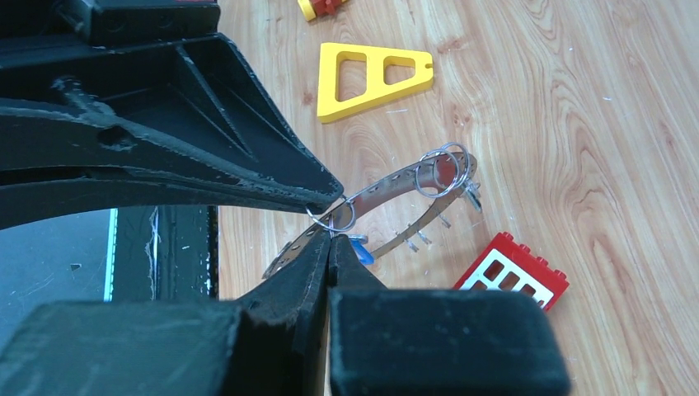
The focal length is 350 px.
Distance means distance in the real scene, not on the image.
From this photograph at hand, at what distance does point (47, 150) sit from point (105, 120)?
0.016 metres

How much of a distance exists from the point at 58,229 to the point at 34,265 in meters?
0.049

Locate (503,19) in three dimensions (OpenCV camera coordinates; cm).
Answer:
(17.2, -19.3, 38.4)

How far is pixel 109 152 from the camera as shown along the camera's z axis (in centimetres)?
10.0

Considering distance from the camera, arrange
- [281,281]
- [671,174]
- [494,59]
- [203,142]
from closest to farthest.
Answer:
[281,281] → [203,142] → [671,174] → [494,59]

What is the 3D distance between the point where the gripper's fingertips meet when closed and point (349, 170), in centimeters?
22.7

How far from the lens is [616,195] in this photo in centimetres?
31.0

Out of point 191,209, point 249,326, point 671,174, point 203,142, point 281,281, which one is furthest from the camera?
point 191,209

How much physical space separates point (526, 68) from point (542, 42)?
3.5 cm

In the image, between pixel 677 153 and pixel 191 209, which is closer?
pixel 677 153

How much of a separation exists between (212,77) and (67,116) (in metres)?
0.065

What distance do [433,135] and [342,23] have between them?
0.189m

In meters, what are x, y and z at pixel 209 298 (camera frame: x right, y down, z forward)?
(-0.141, 0.106, 0.365)

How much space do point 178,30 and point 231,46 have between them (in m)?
0.021

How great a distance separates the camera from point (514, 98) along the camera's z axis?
1.166ft

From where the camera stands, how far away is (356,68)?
405 mm

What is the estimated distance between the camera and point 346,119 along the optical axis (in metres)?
0.390

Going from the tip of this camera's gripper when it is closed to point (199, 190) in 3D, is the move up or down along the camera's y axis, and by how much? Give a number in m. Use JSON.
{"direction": "up", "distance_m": 0.020}

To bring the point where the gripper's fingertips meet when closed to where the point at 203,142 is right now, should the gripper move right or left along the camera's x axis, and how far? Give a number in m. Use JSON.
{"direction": "left", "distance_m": 0.043}

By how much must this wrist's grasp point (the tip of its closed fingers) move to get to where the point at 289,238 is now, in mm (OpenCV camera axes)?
(-52, 26, 215)

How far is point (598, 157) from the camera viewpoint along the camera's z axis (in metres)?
0.322

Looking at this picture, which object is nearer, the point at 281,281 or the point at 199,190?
the point at 281,281

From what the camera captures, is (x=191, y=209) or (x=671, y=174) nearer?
(x=671, y=174)

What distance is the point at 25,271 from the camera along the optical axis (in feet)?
1.381

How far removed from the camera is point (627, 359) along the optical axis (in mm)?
274

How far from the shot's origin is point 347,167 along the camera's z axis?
1.223 ft

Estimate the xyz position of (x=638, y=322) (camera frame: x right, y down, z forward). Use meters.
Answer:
(0.234, 0.101, 0.279)
